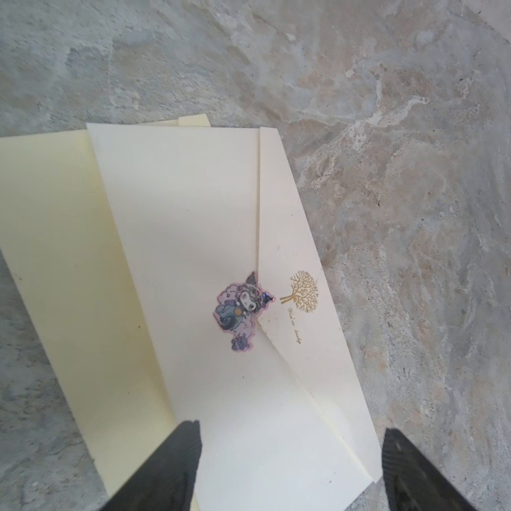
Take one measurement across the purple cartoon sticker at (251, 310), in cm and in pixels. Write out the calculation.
Physical span ≈ 3.4 cm
Edge pixels: (221, 328), (273, 298)
Apparent span = √((273 − 221)² + (328 − 298)²) = 60 px
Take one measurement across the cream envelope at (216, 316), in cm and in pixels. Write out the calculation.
Physical span ≈ 10.6 cm
Edge pixels: (150, 336), (326, 284)
Apparent span = √((326 − 150)² + (336 − 284)²) = 184 px
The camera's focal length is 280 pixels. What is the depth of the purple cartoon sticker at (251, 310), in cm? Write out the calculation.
Distance from the camera = focal length × physical span ÷ apparent span = 280 × 3.4 ÷ 60 = 15.9 cm
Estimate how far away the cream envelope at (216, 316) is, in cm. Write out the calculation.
Distance from the camera = focal length × physical span ÷ apparent span = 280 × 10.6 ÷ 184 = 16.1 cm
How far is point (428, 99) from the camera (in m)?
0.279
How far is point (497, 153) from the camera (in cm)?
32.3
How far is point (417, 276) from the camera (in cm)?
23.5
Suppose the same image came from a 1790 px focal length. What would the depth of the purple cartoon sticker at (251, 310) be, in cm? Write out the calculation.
Distance from the camera = focal length × physical span ÷ apparent span = 1790 × 3.4 ÷ 60 = 101.4 cm
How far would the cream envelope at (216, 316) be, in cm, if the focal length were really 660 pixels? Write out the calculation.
Distance from the camera = focal length × physical span ÷ apparent span = 660 × 10.6 ÷ 184 = 38.0 cm
